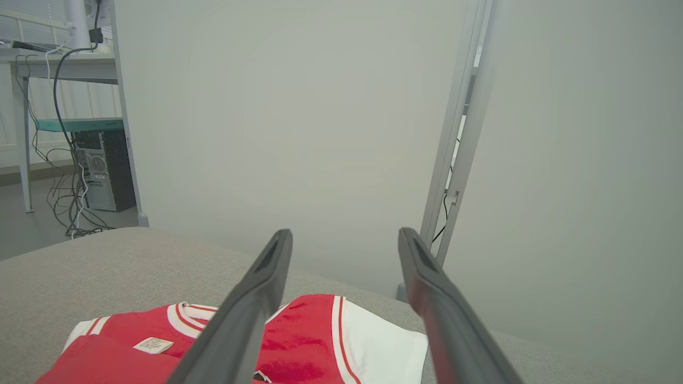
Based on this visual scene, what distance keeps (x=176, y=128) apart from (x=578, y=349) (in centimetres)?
120.3

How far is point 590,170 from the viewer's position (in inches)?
19.28

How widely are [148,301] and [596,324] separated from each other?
0.856 metres

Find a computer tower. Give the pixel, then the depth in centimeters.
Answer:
[101, 170], 140.8 centimeters

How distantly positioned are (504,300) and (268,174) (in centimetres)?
67.6

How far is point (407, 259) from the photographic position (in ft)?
0.313

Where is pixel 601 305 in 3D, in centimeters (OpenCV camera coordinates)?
(56.1, 20.1, 54.7)

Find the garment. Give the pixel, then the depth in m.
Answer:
[299, 341], 0.290 m

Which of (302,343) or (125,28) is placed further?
(125,28)

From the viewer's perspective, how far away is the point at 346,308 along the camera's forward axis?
345mm

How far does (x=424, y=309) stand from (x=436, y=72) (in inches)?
22.72

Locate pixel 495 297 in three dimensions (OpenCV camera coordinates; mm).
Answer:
(369, 202, 626)

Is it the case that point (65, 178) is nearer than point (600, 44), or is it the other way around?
point (600, 44)

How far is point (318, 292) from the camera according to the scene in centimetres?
41.4

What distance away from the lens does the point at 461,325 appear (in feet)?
0.215

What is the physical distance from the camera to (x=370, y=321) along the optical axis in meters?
0.337

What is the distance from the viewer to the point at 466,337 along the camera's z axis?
6.2cm

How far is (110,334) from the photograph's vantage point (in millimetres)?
257

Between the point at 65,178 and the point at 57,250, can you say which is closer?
the point at 57,250
